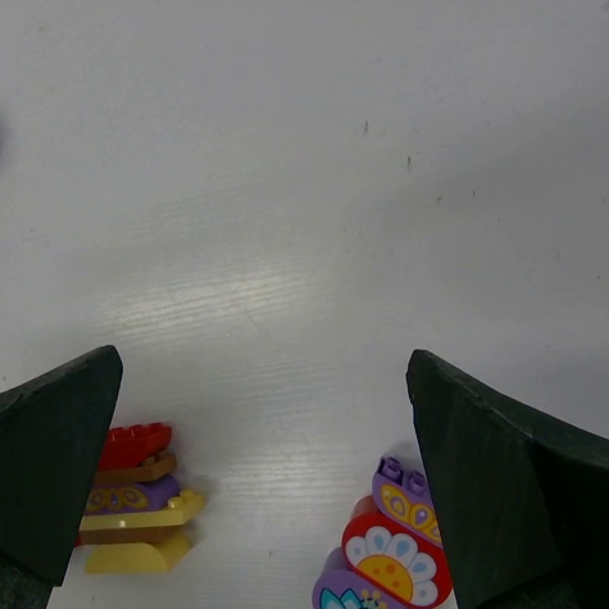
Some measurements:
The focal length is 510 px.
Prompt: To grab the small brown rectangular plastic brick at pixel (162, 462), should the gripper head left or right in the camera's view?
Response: left

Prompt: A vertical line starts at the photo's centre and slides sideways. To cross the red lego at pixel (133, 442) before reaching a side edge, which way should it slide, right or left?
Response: left

